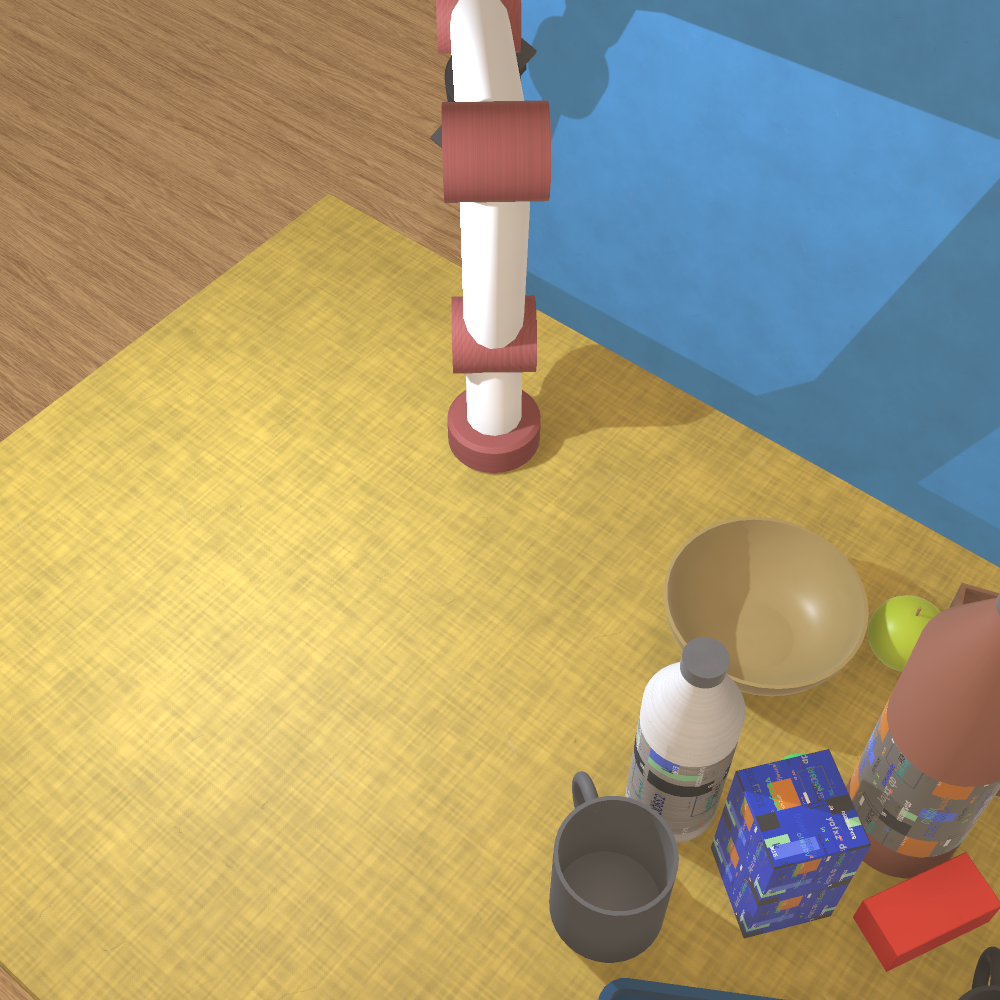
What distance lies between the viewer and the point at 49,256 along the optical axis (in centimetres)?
225.0

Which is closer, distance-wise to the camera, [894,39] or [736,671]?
[736,671]

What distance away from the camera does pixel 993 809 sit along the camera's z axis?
3.277 feet

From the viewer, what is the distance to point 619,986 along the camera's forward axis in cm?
90.4

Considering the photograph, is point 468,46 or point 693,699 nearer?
point 693,699

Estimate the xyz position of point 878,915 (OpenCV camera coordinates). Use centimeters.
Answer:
(26.0, 28.6, 91.5)

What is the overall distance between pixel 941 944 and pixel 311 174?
1.819 meters

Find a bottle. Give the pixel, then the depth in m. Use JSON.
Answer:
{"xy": [687, 738], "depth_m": 0.861}

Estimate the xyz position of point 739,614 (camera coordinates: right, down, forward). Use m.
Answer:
(0.198, 0.095, 1.098)

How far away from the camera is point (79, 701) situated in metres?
1.052

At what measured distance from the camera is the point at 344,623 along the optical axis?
43.16 inches

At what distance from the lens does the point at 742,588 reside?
111.0 centimetres

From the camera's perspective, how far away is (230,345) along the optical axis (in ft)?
4.218

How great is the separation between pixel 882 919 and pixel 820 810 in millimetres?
117

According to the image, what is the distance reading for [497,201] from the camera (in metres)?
0.879

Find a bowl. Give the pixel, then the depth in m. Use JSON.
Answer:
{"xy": [768, 602], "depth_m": 1.104}

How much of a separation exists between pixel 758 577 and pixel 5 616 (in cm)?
62.6

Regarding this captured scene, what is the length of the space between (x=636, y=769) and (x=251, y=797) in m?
0.293

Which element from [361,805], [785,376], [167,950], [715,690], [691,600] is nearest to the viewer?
[715,690]
